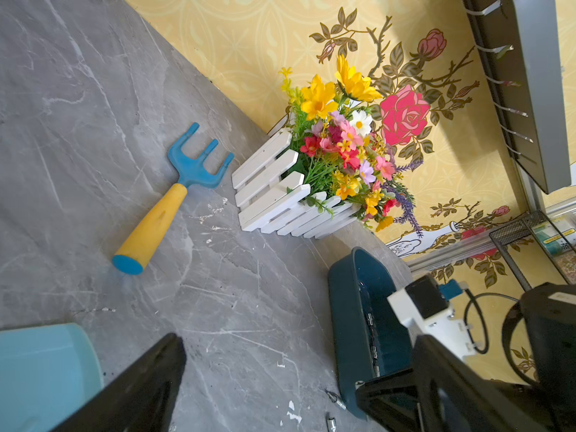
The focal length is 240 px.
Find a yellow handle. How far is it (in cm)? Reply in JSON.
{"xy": [132, 256], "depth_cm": 19.9}
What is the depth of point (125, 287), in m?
0.21
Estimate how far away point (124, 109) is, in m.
0.28
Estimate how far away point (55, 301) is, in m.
0.17
